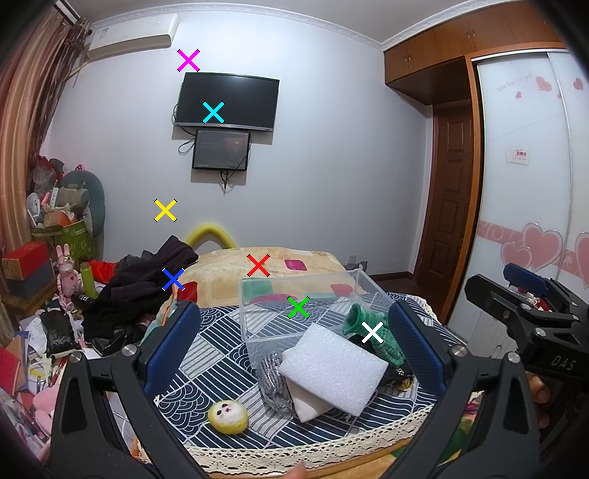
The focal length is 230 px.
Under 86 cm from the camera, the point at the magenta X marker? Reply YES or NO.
NO.
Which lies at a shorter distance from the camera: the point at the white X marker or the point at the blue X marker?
The point at the white X marker.
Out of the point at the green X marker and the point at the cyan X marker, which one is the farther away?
The point at the cyan X marker.
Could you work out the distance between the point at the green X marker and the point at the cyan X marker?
~148.2 cm.
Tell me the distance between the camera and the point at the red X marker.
~88.2 cm.
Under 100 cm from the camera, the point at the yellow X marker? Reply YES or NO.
NO.
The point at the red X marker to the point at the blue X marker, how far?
~33.9 cm.
